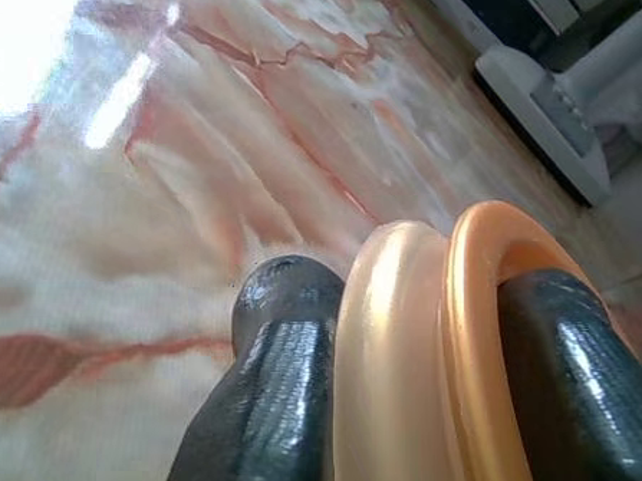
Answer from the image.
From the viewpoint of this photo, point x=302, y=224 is 21.8 centimeters away.
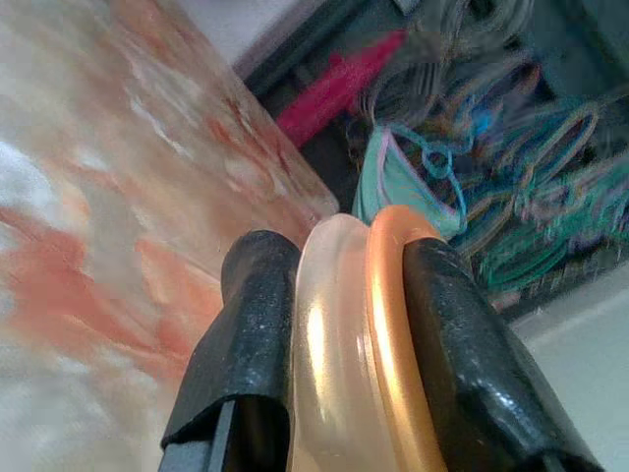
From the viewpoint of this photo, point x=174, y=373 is 22.4 centimeters away.
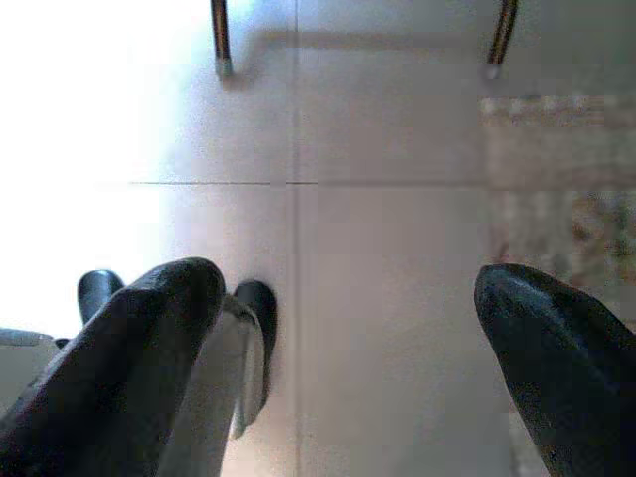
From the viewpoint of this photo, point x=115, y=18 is 58.6 centimeters away.
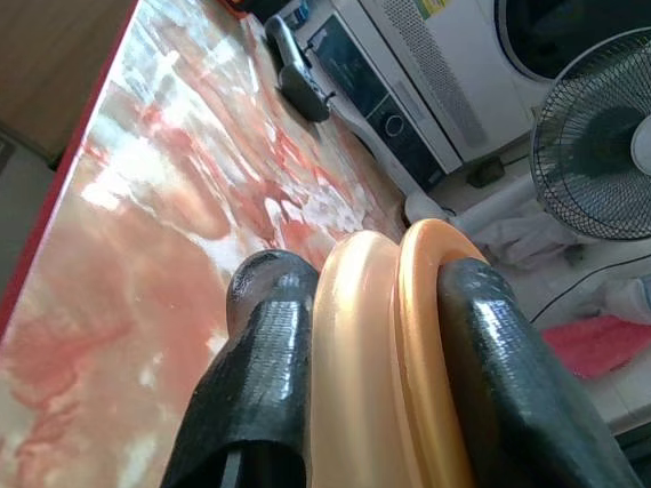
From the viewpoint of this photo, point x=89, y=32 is 94.8 centimeters away.
